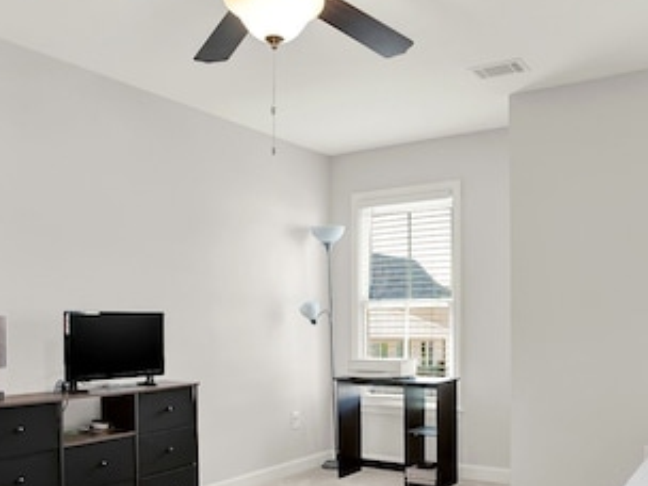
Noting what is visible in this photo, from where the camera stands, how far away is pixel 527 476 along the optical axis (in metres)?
4.07

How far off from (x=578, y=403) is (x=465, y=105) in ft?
7.00

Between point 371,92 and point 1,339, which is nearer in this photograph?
point 1,339

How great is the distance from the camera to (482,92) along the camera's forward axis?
4.38m

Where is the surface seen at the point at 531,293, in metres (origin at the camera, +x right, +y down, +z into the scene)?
(1.33, 0.32, 4.18)

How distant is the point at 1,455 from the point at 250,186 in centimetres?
268

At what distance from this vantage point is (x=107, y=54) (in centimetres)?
402

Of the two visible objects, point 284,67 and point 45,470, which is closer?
point 45,470

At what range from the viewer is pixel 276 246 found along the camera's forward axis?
5.47 meters

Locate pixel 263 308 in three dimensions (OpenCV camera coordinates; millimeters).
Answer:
(-450, 515, 5292)

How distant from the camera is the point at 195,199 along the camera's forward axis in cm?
486

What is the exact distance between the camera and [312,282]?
582cm

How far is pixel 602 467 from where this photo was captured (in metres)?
3.79

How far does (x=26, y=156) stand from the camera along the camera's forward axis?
3.95 meters

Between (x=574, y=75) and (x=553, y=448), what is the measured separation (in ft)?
7.50

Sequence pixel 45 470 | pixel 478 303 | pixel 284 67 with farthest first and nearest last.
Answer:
1. pixel 478 303
2. pixel 284 67
3. pixel 45 470

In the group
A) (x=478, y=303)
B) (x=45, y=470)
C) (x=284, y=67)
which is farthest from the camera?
(x=478, y=303)

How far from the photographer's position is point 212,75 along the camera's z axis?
14.0ft

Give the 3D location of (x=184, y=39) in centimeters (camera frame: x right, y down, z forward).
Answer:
(-70, -103, 377)

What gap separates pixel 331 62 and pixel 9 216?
191cm

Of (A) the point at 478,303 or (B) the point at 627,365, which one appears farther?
(A) the point at 478,303

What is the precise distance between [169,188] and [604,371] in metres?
3.02

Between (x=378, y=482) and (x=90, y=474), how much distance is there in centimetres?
223
